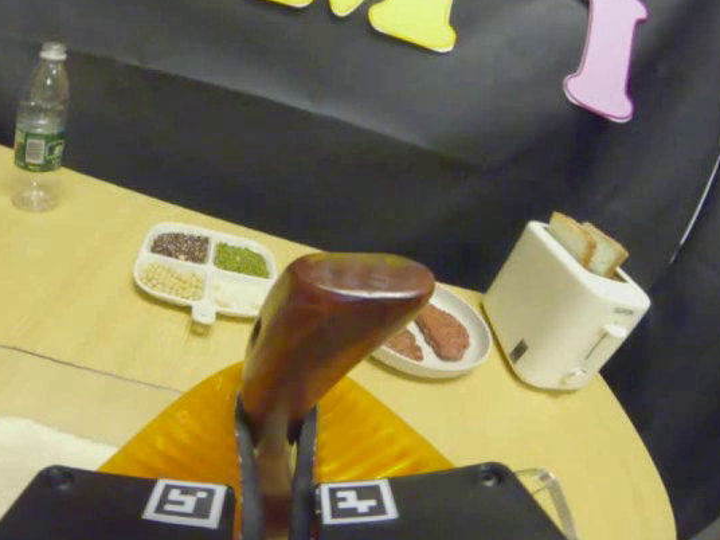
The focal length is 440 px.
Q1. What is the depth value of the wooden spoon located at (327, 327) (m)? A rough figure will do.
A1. Roughly 0.08 m from the viewpoint.

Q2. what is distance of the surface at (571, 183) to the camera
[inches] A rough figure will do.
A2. 30 in or so.

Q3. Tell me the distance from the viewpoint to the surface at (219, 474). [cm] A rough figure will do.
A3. Roughly 8 cm from the viewpoint.

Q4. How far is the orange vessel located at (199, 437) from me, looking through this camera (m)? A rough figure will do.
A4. Somewhere near 0.10 m.

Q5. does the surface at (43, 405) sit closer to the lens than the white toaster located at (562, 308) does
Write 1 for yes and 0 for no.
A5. 1

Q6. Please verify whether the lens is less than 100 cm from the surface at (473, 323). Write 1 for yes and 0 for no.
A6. 1

